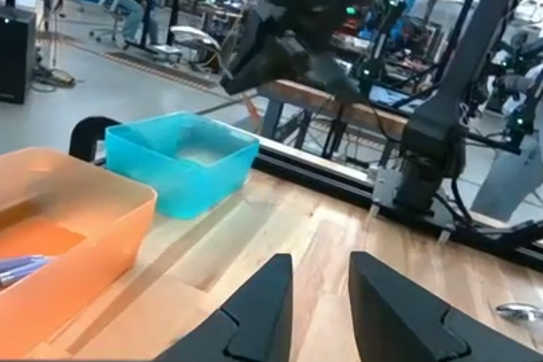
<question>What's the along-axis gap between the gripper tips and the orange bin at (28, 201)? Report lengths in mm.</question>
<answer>Estimated 265 millimetres.</answer>
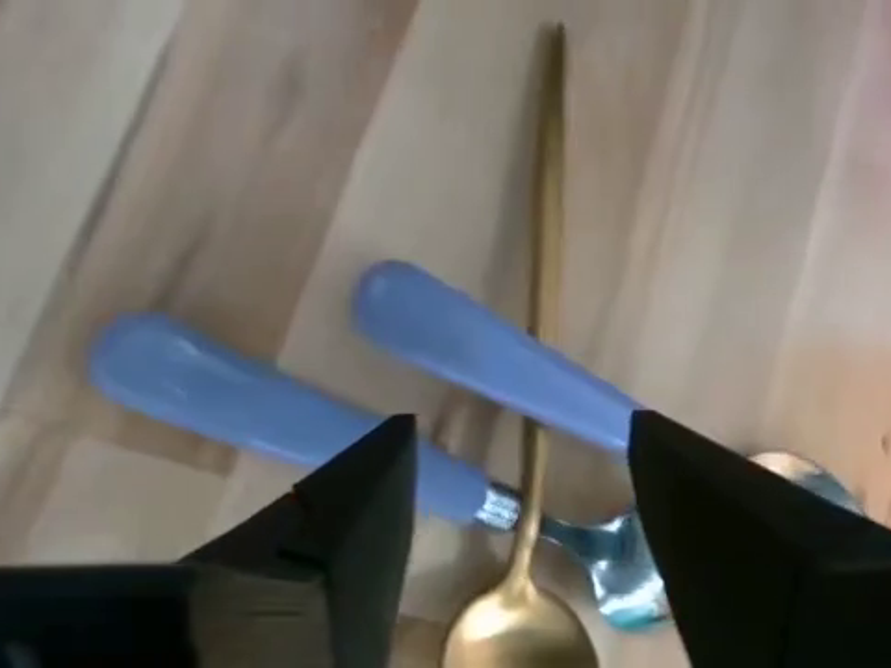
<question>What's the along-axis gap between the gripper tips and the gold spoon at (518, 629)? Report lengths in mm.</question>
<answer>Estimated 12 millimetres.</answer>
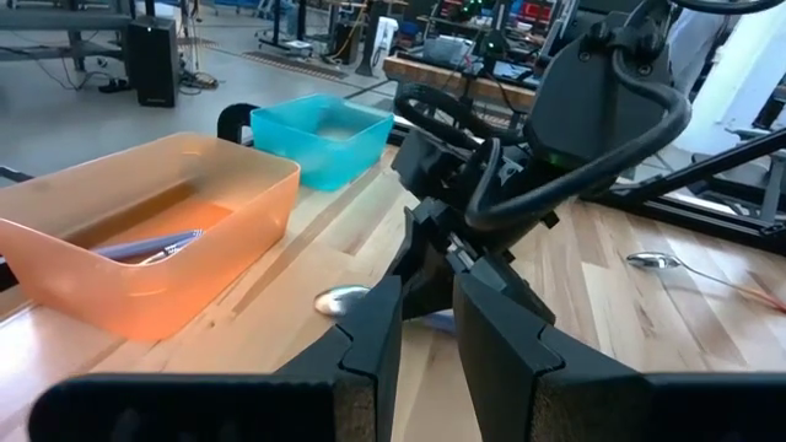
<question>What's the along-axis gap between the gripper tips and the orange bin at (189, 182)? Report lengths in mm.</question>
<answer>Estimated 283 millimetres.</answer>
